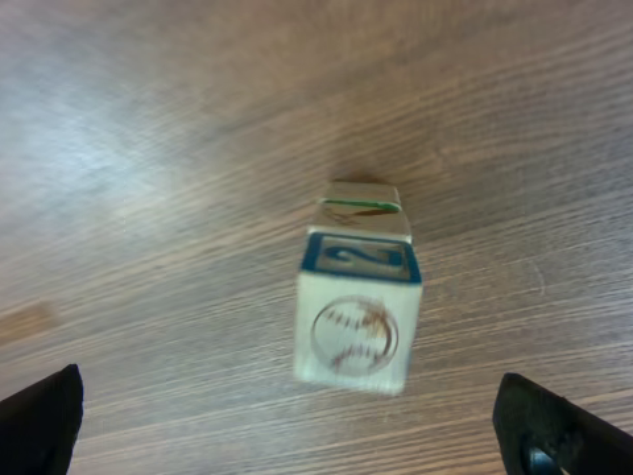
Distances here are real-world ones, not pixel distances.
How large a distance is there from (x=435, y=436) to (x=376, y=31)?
0.193 meters

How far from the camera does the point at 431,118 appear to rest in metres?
0.170

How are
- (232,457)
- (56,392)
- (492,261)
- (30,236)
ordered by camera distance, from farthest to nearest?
1. (232,457)
2. (30,236)
3. (492,261)
4. (56,392)

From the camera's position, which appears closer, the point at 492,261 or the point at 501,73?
the point at 501,73

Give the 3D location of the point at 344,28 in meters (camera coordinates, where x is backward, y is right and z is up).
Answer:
(-0.163, 0.011, 0.079)

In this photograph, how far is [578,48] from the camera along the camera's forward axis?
15.7cm

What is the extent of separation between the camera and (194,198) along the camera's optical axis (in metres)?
0.193

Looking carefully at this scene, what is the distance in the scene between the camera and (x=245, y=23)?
166 mm

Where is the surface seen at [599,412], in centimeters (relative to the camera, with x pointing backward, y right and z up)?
(-20.7, 13.1, -8.1)

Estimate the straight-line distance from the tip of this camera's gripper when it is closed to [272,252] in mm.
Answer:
108

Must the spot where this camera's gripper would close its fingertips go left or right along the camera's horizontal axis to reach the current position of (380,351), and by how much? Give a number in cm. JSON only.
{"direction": "right", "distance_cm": 2.2}

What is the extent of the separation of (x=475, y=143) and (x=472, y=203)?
0.025 m

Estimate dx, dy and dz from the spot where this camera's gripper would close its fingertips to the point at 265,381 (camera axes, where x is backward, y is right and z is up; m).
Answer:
(-0.129, -0.020, -0.041)

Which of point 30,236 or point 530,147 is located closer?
point 530,147

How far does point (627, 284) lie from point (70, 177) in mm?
251

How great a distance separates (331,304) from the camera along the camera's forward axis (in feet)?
0.333

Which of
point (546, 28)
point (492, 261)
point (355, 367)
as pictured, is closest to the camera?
point (355, 367)

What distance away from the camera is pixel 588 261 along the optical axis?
183mm

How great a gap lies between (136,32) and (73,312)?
0.148m

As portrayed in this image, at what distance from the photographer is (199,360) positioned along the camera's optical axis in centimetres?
22.4

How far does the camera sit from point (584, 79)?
16.0 cm

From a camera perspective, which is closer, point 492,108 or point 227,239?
point 492,108

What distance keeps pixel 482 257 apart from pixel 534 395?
11.0cm

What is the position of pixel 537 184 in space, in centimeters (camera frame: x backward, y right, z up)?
(-17.5, 8.7, 2.1)

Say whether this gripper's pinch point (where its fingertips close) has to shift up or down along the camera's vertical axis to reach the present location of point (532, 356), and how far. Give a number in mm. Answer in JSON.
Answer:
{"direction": "down", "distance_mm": 20}

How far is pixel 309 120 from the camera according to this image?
17.6cm

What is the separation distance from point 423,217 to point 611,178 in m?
0.071
